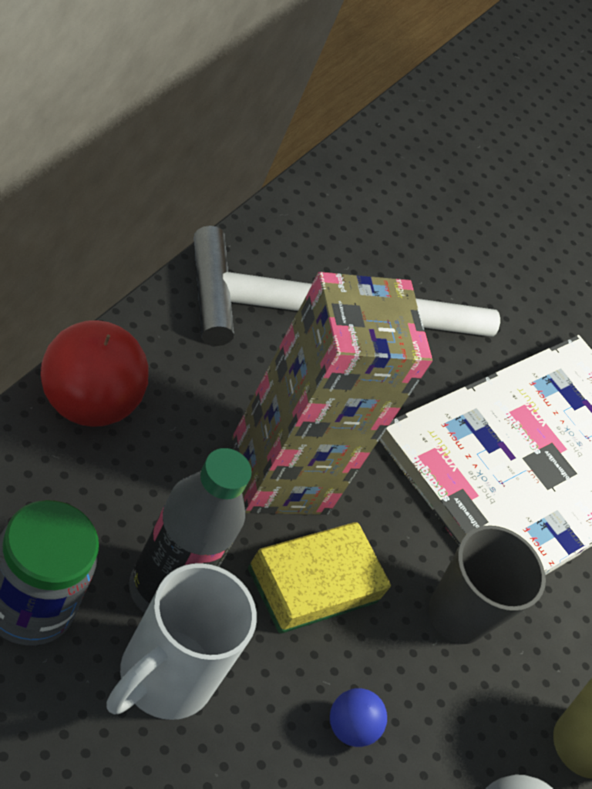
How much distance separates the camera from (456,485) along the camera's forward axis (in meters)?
1.09

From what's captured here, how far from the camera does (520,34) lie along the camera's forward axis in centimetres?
152.7

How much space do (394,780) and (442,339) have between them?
42.1 centimetres

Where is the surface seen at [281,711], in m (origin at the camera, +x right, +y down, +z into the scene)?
(-0.010, 0.223, 0.939)

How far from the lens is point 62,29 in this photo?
4.113ft

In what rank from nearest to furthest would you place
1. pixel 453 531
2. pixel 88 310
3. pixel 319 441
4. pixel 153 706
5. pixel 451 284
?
1. pixel 153 706
2. pixel 319 441
3. pixel 453 531
4. pixel 451 284
5. pixel 88 310

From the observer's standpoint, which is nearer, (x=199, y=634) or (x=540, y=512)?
(x=199, y=634)

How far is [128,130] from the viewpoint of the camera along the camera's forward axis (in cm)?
155.4

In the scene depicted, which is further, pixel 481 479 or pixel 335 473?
pixel 481 479

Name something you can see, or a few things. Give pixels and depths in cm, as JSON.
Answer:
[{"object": "cup", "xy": [493, 576], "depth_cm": 102.5}, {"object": "box", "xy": [331, 392], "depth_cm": 90.5}]

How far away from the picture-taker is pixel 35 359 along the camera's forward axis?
1822mm

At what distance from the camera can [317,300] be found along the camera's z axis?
0.91m

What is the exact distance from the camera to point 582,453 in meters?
1.15

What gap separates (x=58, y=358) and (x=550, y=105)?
727mm

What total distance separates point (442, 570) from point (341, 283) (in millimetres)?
274

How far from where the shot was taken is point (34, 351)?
1796mm

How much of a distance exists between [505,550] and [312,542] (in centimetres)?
14.6

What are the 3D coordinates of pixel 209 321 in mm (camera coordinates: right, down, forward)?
(-71, -60, 1095)
